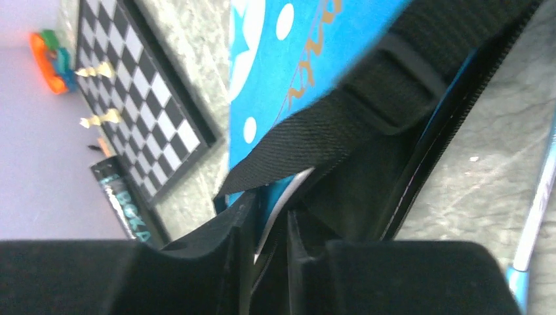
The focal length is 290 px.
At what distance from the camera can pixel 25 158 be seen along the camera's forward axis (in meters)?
0.612

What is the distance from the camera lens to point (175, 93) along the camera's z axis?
13.81 inches

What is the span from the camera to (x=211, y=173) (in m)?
0.406

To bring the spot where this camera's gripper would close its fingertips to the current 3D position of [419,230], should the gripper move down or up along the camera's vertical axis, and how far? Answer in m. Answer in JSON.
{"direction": "down", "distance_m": 0.041}

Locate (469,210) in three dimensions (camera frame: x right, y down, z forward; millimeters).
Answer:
(131, 38, 198)

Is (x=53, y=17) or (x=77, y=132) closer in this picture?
(x=53, y=17)

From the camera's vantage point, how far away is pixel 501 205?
7.26 inches

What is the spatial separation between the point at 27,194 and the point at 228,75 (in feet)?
1.950

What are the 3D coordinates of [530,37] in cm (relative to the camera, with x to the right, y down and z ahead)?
(13.0, -6.2, 14.8)

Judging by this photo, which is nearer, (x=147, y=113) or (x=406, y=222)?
(x=406, y=222)

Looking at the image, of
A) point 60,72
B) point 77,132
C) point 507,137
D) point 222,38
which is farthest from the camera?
point 77,132

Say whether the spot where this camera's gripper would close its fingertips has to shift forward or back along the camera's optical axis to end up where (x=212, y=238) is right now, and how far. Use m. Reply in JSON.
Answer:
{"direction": "back", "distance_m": 0.070}

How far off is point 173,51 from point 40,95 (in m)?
0.517

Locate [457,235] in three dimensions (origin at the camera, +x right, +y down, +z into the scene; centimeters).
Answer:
(13.0, 5.9, 21.0)

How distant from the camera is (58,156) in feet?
2.138

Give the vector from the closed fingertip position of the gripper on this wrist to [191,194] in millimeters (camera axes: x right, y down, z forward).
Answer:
(-147, 45, 324)

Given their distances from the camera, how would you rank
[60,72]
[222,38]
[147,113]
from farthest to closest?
[60,72] > [147,113] > [222,38]

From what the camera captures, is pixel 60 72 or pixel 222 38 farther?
pixel 60 72

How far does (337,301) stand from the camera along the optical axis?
0.029m

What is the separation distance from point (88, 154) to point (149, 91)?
0.428m

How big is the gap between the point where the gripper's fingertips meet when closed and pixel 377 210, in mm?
78

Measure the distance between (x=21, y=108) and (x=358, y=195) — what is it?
2.572 ft

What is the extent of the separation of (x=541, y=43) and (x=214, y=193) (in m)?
0.379

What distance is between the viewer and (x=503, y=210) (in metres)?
0.185

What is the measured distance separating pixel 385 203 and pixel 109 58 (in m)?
0.460

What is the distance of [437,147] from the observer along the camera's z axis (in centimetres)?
17.6

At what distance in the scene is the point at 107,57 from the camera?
442 mm
